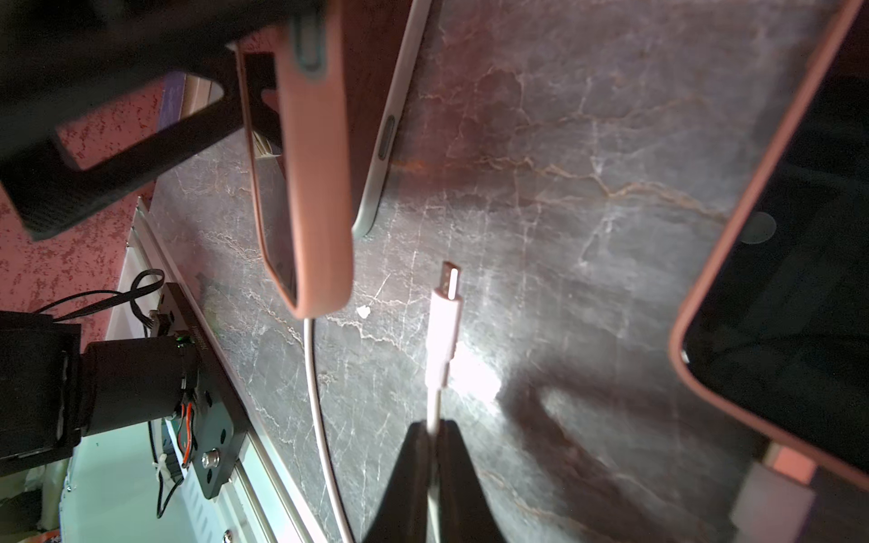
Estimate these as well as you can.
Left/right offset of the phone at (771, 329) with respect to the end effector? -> right 8.5 centimeters
